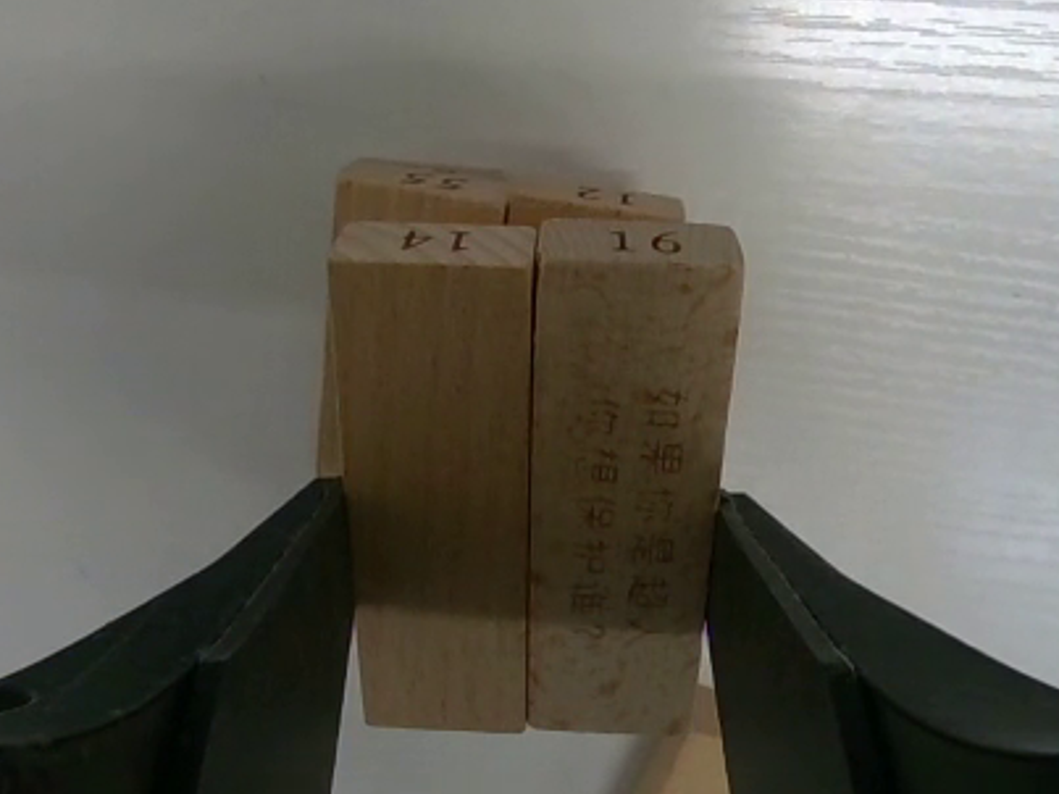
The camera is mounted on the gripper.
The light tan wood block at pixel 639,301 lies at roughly 5 inches from the camera.
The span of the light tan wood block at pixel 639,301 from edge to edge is 1 inch.
